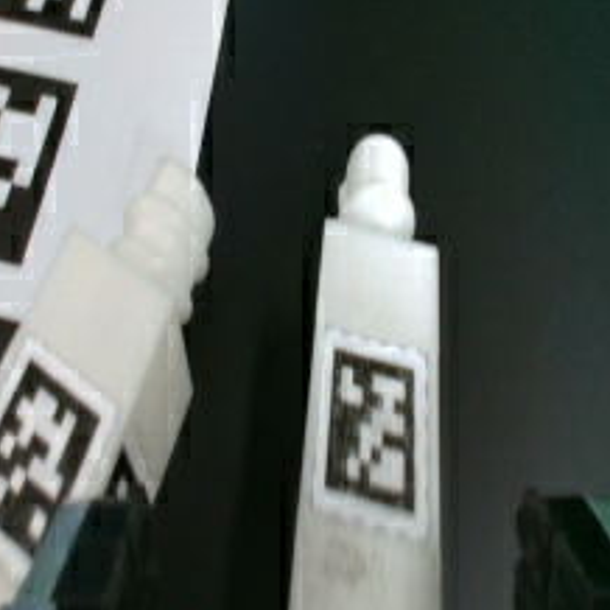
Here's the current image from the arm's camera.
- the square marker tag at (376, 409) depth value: 10 cm
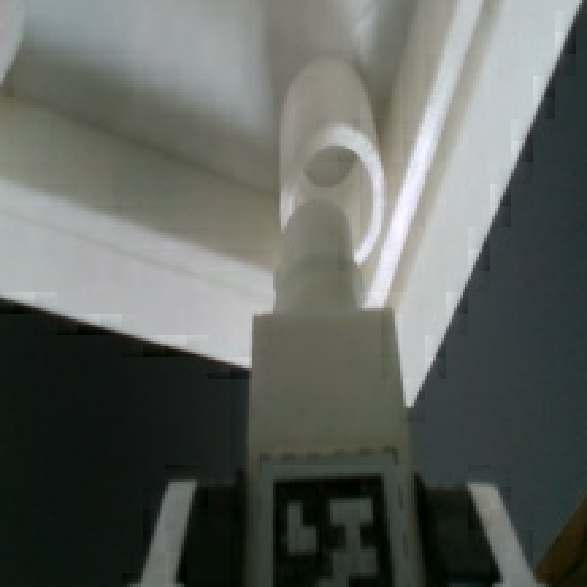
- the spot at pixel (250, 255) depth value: 15 cm
